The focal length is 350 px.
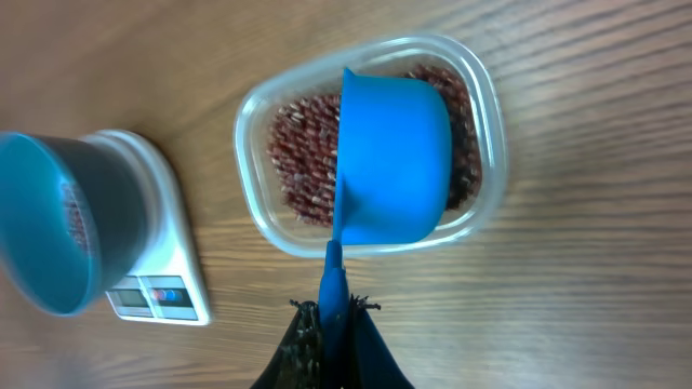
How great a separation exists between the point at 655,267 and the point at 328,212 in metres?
0.204

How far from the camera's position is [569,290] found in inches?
9.08

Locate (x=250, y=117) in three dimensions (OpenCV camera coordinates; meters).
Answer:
(-0.060, -0.049, 0.226)

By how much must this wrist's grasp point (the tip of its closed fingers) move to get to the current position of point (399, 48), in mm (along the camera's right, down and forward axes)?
(29, -109, 84)

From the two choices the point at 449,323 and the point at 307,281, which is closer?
the point at 449,323

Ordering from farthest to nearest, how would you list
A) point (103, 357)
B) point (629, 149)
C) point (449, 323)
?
point (103, 357) > point (449, 323) > point (629, 149)

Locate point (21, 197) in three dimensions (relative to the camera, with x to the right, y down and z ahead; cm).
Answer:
(-32.6, 0.4, 35.2)

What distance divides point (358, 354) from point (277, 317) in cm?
30.1

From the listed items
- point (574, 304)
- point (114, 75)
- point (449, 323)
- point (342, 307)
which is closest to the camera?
point (342, 307)

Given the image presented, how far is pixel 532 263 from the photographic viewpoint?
0.237m

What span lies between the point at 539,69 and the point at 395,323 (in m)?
0.214

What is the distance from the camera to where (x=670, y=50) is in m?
0.188

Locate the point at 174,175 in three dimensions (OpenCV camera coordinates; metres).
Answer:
(-0.176, -0.018, 0.365)

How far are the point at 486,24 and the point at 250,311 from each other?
325mm

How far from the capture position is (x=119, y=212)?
0.299 m

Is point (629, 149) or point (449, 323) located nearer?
point (629, 149)

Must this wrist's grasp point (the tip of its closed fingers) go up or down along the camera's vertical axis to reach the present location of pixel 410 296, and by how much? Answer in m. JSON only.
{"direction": "down", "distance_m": 0.048}

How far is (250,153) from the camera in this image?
0.767 feet

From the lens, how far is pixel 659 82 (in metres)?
0.192

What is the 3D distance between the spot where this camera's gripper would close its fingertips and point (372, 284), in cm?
20.3

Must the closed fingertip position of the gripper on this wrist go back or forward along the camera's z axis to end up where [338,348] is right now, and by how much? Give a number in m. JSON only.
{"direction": "back", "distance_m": 0.024}

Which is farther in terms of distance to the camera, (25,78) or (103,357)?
(103,357)

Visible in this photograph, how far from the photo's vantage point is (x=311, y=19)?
0.270 meters

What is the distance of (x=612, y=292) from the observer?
220 millimetres

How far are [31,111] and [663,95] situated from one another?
64.5 centimetres

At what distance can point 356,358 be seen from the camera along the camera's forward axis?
6.4cm

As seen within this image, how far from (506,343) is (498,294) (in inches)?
1.49
